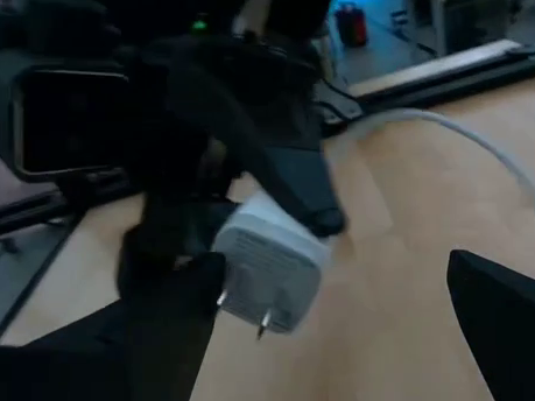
**Is the small white charger block at (272, 248) more than 63 mm in width?
A) No
B) Yes**
A

